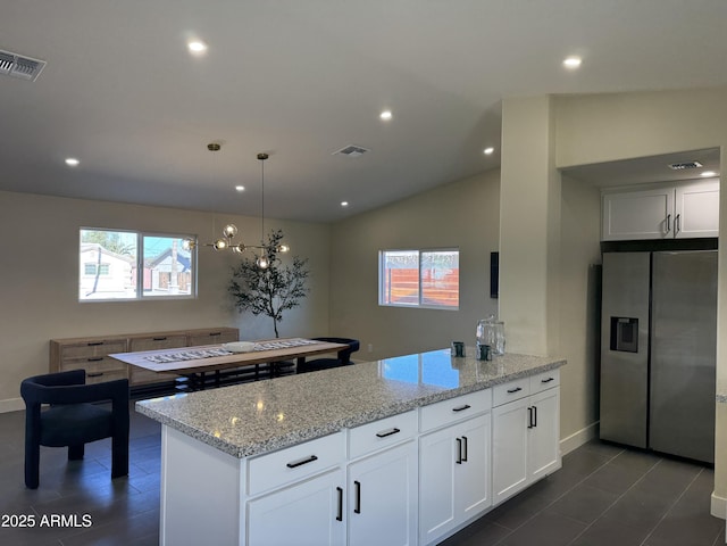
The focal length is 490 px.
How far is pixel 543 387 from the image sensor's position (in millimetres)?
3301

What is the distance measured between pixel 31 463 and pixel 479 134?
14.9ft

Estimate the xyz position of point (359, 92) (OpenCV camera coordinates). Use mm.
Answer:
(-30, -1354, 3674)

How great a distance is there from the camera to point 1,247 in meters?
5.17

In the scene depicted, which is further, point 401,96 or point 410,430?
point 401,96

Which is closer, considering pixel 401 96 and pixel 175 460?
pixel 175 460

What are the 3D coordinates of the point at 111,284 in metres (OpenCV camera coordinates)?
(-3.11, 0.15, 6.05)

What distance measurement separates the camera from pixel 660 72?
297 centimetres

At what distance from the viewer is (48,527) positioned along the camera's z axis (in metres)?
2.80

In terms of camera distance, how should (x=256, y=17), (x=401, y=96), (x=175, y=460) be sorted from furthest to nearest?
(x=401, y=96) > (x=256, y=17) > (x=175, y=460)

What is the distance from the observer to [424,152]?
5.29 m

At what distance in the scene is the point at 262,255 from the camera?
737 centimetres

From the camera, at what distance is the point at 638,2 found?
7.38 feet

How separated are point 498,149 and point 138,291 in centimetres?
473

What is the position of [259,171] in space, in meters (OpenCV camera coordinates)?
(-1.14, -1.12, 5.38)

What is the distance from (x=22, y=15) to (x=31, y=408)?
2413 millimetres

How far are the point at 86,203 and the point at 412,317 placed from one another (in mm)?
4469

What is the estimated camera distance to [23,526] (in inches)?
110

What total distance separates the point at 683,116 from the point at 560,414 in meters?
2.38

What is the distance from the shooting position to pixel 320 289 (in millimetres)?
8273

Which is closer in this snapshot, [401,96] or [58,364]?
[401,96]

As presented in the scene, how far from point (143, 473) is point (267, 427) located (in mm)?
2306

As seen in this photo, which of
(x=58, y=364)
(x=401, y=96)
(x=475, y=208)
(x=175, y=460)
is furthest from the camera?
(x=475, y=208)
